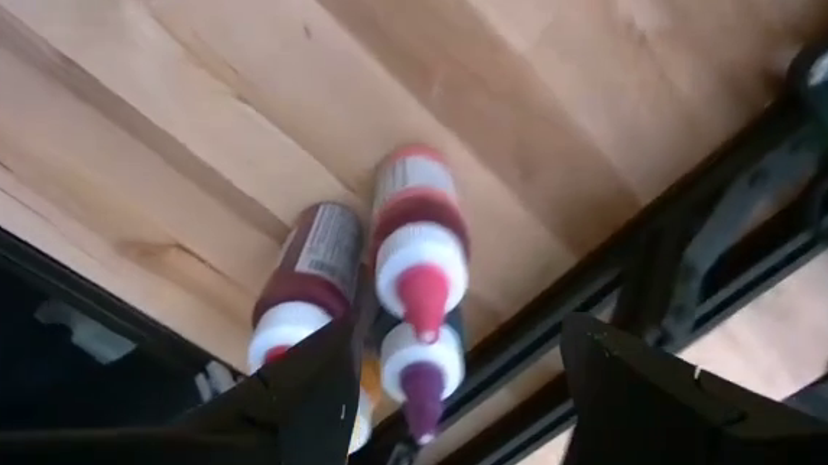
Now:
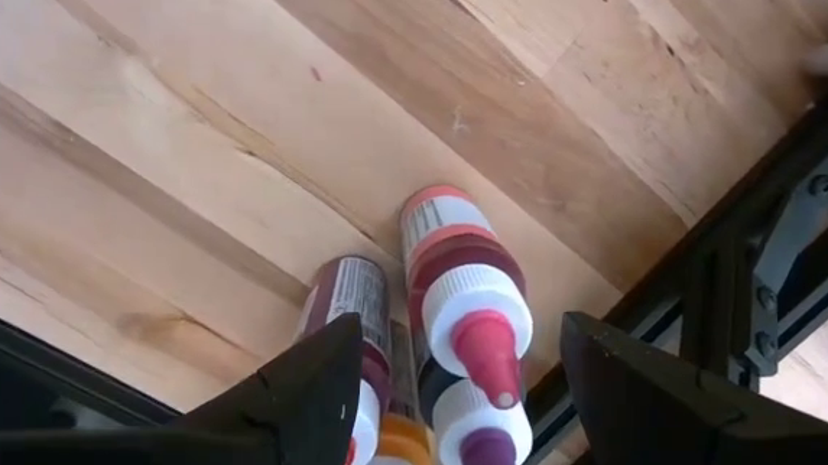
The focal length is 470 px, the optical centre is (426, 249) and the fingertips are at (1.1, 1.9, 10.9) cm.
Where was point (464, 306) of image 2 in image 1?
[412, 258]
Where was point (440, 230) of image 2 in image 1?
[402, 189]
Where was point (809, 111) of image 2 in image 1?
[766, 109]
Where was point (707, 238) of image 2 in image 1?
[654, 218]
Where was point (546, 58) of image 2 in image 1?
[526, 33]
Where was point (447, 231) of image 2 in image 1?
[408, 192]
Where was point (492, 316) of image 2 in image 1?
[433, 269]
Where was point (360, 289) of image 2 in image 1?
[333, 234]
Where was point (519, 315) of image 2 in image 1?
[456, 270]
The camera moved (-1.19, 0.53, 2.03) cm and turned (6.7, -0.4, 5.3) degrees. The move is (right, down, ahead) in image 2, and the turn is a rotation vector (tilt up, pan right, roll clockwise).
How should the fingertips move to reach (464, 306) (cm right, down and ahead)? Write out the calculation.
Same point in image 1: (412, 258)
Lens distortion: small
Without the rotation = (412, 258) rotated by (-6.7, 0.4, -5.3) degrees = (419, 314)
Disparity in x = 419 - 464 = -45 px
Pixels from centre = 419 - 426 = -7 px
Depth = (focal length × move right - pixels from centre × move ahead) / disparity = (470 × (-1.19) - (-7) × 2.03) / (-45) = (-559.3 - (-14.21)) / (-45) = -545.09 / (-45) = 12.1 cm
Right of the camera = (x - centre x) × depth / focal length = (464 - 426) × 12.1 / 470 = 1.0 cm
Down from the camera = (y - centre y) × depth / focal length = (306 - 249) × 12.1 / 470 = 1.5 cm
Offset = (right, down, depth) - fingertips = (1.0, 1.5, 12.1) - (1.1, 1.9, 10.9) = (-0.1, -0.4, 1.2) cm
Between the fingers? maybe
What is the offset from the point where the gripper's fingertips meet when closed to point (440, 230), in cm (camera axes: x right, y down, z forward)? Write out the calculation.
Same point in image 1: (402, 189)
Lens distortion: small
Without the rotation = (402, 189) rotated by (-6.7, 0.4, -5.3) degrees = (403, 247)
Disparity in x = 403 - 440 = -37 px
Pixels from centre = 403 - 426 = -23 px
Depth = (focal length × move right - pixels from centre × move ahead) / disparity = (470 × (-1.19) - (-23) × 2.03) / (-37) = (-559.3 - (-46.69)) / (-37) = -512.61 / (-37) = 13.9 cm
Right of the camera = (x - centre x) × depth / focal length = (440 - 426) × 13.9 / 470 = 0.4 cm
Down from the camera = (y - centre y) × depth / focal length = (230 - 249) × 13.9 / 470 = -0.6 cm
Offset = (right, down, depth) - fingertips = (0.4, -0.6, 13.9) - (1.1, 1.9, 10.9) = (-0.7, -2.5, 3.0) cm
Between the fingers? no
